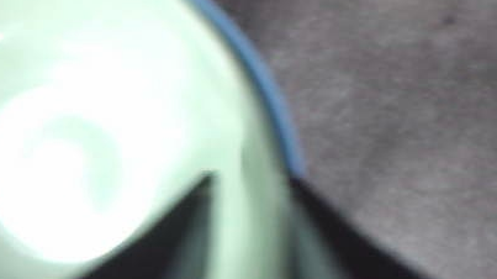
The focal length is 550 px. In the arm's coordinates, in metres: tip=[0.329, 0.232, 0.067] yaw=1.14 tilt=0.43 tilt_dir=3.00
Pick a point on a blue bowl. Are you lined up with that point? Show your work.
Blue bowl: pixel (271, 104)
Where the gripper would land: (250, 184)
Error right in the image ≈ 0.005 m
Error up in the image ≈ 0.020 m
Image right, in the arm's axes = (cos(yaw), sin(yaw)) = (cos(1.14), sin(1.14)) = (0.418, 0.909)
Image up, in the arm's axes = (-sin(yaw), cos(yaw)) = (-0.909, 0.418)
Move = error right * image right + error up * image up = 0.005 * (0.418, 0.909) + 0.020 * (-0.909, 0.418) = (-0.016, 0.013) m
New position = tip + move = (0.329, 0.232) + (-0.016, 0.013) = (0.313, 0.245) m
Distance to move = sqrt((-0.016)^2 + 0.013^2) = 0.021 m
Lined up (within 0.02 m)? 0.021 >= 0.02, so no
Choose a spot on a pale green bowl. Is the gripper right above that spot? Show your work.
Pale green bowl: pixel (57, 117)
Where the gripper would land: (250, 184)
Error right in the image ≈ -0.068 m
Error up in the image ≈ 0.014 m
Image right, in the arm's axes = (cos(yaw), sin(yaw)) = (cos(1.14), sin(1.14)) = (0.418, 0.909)
Image up, in the arm's axes = (-sin(yaw), cos(yaw)) = (-0.909, 0.418)
Move = error right * image right + error up * image up = -0.068 * (0.418, 0.909) + 0.014 * (-0.909, 0.418) = (-0.041, -0.056) m
New position = tip + move = (0.329, 0.232) + (-0.041, -0.056) = (0.288, 0.176) m
Distance to move = sqrt((-0.041)^2 + (-0.056)^2) = 0.069 m
Lined up (within 0.02 m)? 0.069 >= 0.02, so no
